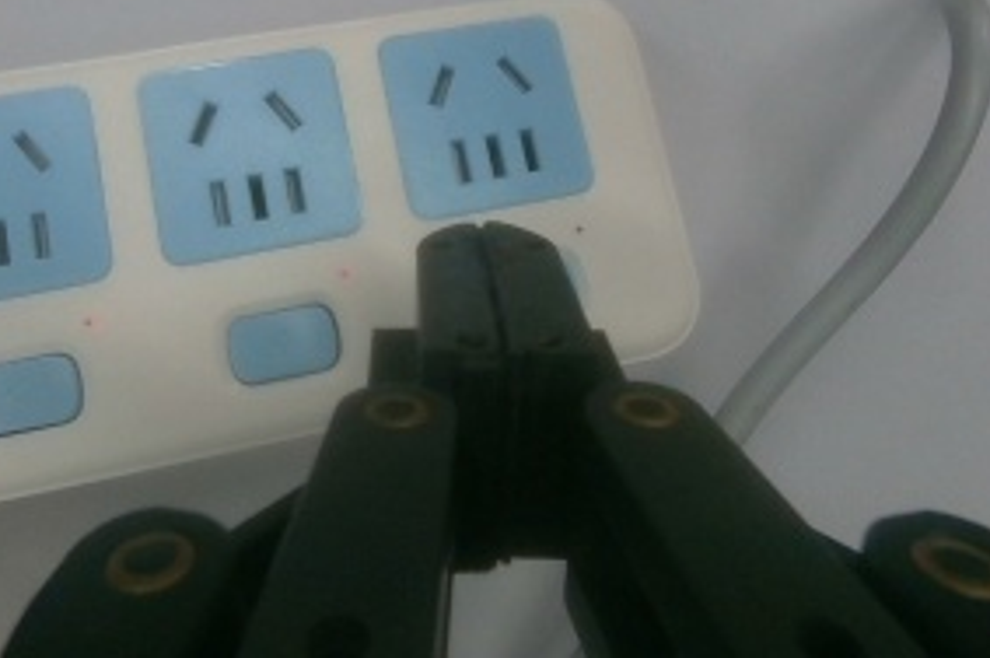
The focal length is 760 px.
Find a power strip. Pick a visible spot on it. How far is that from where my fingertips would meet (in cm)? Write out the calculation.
Where the fingertips would meet: at (471, 282), depth ≈ 11.2 cm
Power strip: at (40, 281), depth ≈ 12.3 cm
Ahead = object depth - fingertip depth = 12.3 - 11.2 = 1.1 cm
Right of the fingertips ≈ -6.9 cm
Down from the fingertips ≈ 0.1 cm
Distance = sqrt(ahead^2 + right^2 + down^2) = sqrt(1.1^2 + (-6.9)^2 + 0.1^2) = 7.0 cm
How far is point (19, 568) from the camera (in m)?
0.142
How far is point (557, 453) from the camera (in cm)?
7.9
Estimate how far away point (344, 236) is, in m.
0.130
